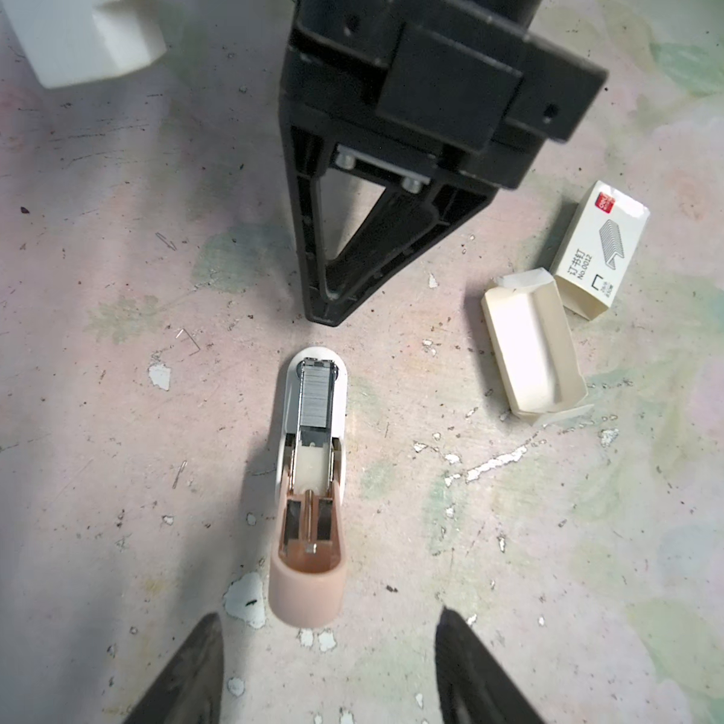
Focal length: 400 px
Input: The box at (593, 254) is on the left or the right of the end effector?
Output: right
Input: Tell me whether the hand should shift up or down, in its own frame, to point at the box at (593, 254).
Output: up
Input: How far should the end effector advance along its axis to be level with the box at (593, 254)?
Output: about 13.5 centimetres
